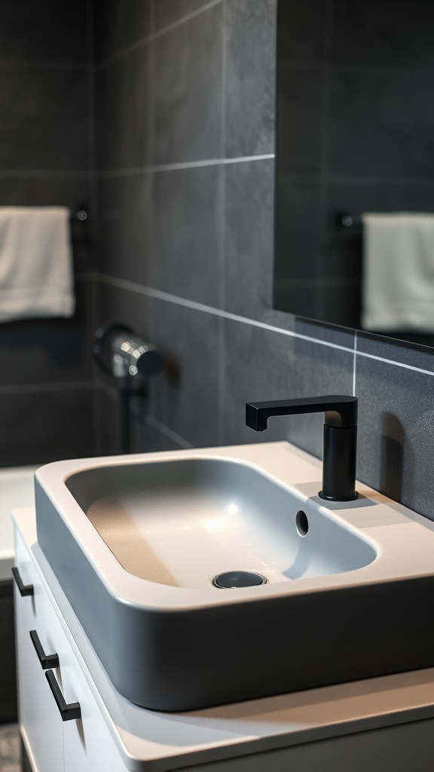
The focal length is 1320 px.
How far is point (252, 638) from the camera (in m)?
1.387
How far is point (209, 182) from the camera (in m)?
2.131
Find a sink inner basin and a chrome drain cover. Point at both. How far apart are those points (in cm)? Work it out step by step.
Sink inner basin: pixel (212, 523), depth: about 176.9 cm
Chrome drain cover: pixel (238, 580), depth: about 160.0 cm
Offset across the image: about 6.0 cm
Depth offset = 176.9 - 160.0 = 16.9 cm
Straight-line distance = sqrt(offset across the image^2 + depth offset^2) = sqrt(6.0^2 + 16.9^2) = 17.9 cm
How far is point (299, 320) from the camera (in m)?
1.849
